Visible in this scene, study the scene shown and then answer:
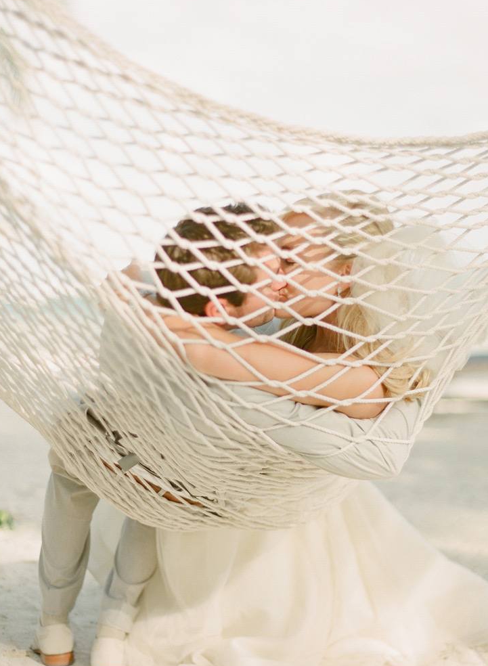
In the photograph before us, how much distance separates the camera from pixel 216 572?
146cm

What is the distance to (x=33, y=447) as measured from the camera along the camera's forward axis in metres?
3.76

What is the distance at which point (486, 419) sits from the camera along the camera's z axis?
14.2ft

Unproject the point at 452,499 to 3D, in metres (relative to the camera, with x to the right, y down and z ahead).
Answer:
(0.73, 0.59, 2.70)

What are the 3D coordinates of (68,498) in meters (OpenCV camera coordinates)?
(-0.32, 0.30, 1.41)

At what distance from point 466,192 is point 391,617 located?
855mm

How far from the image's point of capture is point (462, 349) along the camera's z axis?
50.7 inches

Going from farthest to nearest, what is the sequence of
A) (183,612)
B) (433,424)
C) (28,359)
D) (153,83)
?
(433,424), (183,612), (28,359), (153,83)

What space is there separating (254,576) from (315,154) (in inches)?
32.0

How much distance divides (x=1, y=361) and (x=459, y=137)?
797mm

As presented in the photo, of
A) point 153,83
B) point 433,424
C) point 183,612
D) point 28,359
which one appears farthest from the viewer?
point 433,424

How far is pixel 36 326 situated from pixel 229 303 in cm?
29

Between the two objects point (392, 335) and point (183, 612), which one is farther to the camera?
point (183, 612)

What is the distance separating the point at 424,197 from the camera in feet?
3.86

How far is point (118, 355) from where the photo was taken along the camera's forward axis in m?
1.09

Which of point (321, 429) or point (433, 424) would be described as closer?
point (321, 429)

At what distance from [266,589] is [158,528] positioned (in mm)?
245

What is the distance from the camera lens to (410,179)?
121 centimetres

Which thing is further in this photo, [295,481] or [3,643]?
[3,643]

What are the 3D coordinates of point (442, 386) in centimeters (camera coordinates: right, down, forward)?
(33, 9, 128)

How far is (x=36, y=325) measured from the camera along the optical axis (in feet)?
3.78

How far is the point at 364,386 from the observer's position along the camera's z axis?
1178mm

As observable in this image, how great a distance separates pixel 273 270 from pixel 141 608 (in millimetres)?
745
